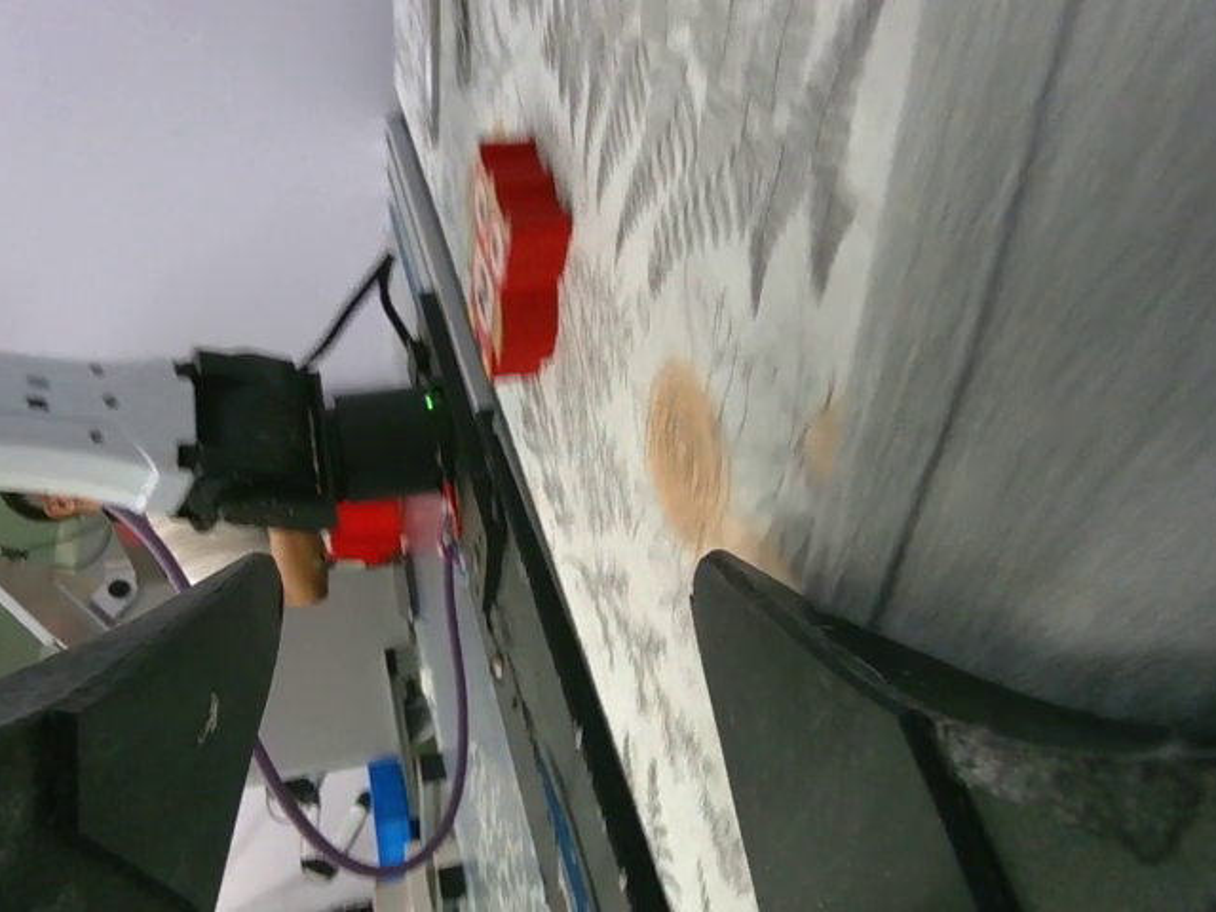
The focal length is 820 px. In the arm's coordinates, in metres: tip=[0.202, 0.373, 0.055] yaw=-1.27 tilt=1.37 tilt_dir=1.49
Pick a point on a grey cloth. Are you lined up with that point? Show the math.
Grey cloth: at (1049, 532)
Where the gripper would land if lowered straight down: (740, 531)
Gap right in the picture: about 0.060 m
Gap up in the picture: about 0.038 m
Picture right, in the arm's axes = (cos(yaw), sin(yaw)) = (cos(-1.27), sin(-1.27)) = (0.296, -0.955)
Picture up, in the arm's axes = (-sin(yaw), cos(yaw)) = (0.955, 0.296)
Move = gap right * picture right + gap up * picture up = 0.060 * (0.296, -0.955) + 0.038 * (0.955, 0.296) = (0.054, -0.046) m
New position = tip + move = (0.202, 0.373) + (0.054, -0.046) = (0.256, 0.327) m
Length of the move = sqrt(0.054^2 + (-0.046)^2) = 0.071 m
Lined up (within 0.02 m)? 0.071 >= 0.02, so no
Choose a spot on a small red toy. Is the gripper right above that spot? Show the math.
Small red toy: at (519, 217)
Where the gripper would land if lowered straight down: (740, 531)
Gap right in the picture: about -0.115 m
Gap up in the picture: about 0.036 m
Picture right, in the arm's axes = (cos(yaw), sin(yaw)) = (cos(-1.27), sin(-1.27)) = (0.296, -0.955)
Picture up, in the arm's axes = (-sin(yaw), cos(yaw)) = (0.955, 0.296)
Move = gap right * picture right + gap up * picture up = -0.115 * (0.296, -0.955) + 0.036 * (0.955, 0.296) = (0.000, 0.120) m
New position = tip + move = (0.202, 0.373) + (0.000, 0.120) = (0.202, 0.493) m
Length of the move = sqrt(0.000^2 + 0.120^2) = 0.120 m
Lined up (within 0.02 m)? 0.120 >= 0.02, so no
